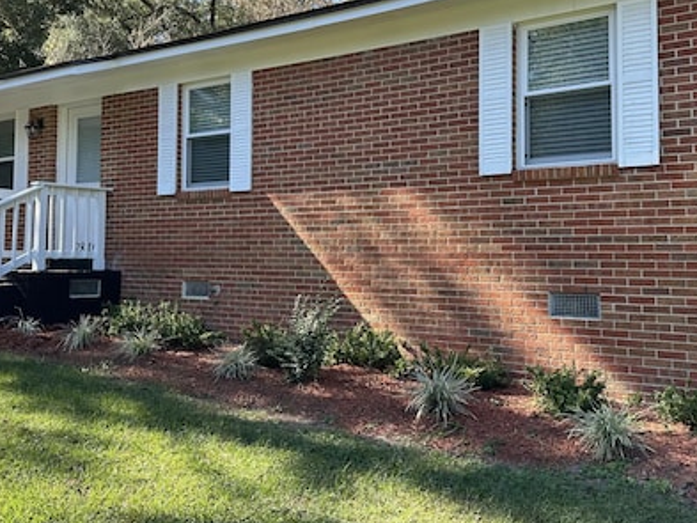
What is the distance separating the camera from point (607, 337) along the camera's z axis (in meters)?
5.68

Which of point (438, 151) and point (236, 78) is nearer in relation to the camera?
point (438, 151)

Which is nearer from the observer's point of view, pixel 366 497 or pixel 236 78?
pixel 366 497

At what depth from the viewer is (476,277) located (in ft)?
20.9

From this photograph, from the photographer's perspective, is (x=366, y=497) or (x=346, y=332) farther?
(x=346, y=332)

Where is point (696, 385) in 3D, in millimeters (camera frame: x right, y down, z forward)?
(2564, 909, 5276)

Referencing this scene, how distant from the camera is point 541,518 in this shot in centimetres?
347

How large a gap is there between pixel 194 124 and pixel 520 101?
13.7 ft

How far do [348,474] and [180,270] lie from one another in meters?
5.08

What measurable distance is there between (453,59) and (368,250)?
2.02 m

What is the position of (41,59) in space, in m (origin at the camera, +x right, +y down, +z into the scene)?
(-9.75, -6.44, 22.31)

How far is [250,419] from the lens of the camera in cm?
498

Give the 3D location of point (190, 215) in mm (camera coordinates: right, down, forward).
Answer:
(-1885, -559, 8479)

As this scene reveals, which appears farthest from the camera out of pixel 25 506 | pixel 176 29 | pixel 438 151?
pixel 176 29

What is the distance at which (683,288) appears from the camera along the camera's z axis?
17.6ft

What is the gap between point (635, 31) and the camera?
553 cm

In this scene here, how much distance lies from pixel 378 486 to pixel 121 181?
6.56 metres

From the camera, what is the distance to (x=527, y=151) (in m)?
6.21

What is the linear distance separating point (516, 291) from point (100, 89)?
6261mm

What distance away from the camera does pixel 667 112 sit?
5.41m

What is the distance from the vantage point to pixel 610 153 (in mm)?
5763

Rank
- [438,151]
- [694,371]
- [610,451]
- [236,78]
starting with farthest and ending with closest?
[236,78]
[438,151]
[694,371]
[610,451]

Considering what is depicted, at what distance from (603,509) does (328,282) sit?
4.17 meters
